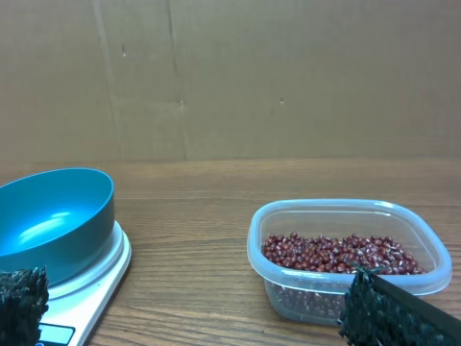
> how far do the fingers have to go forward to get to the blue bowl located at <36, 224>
25.7 cm
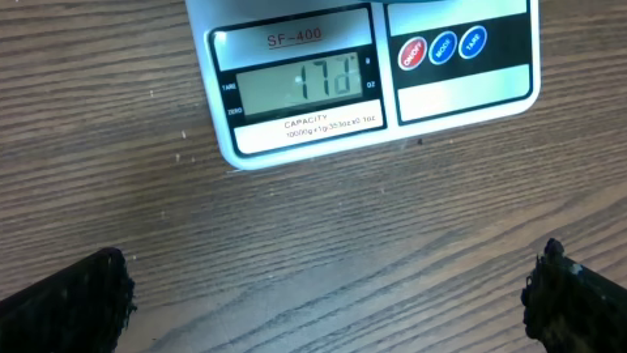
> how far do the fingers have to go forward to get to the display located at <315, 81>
10.2 cm
